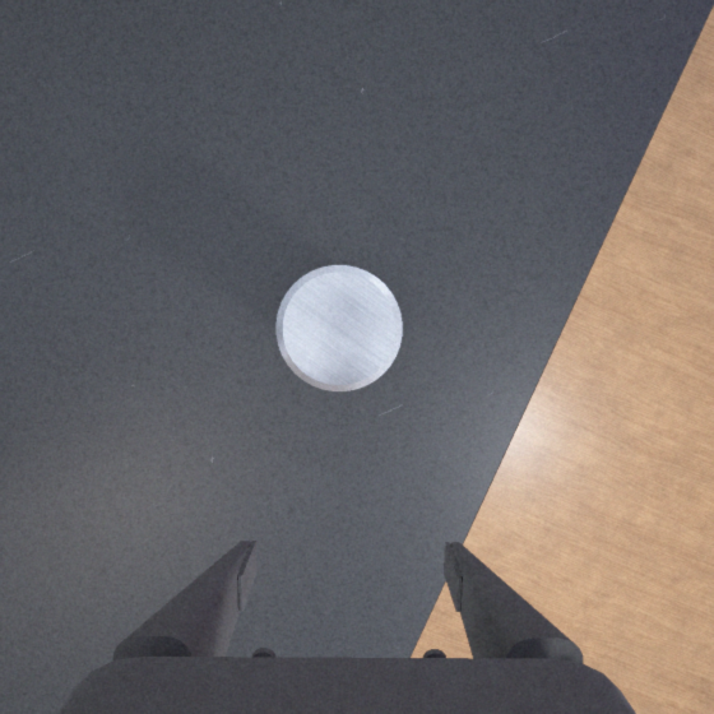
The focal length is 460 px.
(1) camera to the can at (339, 328) distance pls
Answer in a sentence.
Solution: Along the camera's viewing axis, the can at (339, 328) is 9 inches out.
(2) Tell me if the spot at (339, 179) is nearer to the camera than 30 inches.
Solution: Yes
(3) Need depth of the spot at (54, 459) from the camera. Answer in a sentence.
Solution: The estimated depth of the spot at (54, 459) from the camera is 14 inches.
(4) From this vantage point, how far off is the spot at (273, 19)? Answer in a sentence.
Solution: In this image, the depth of the spot at (273, 19) is roughly 13 inches.
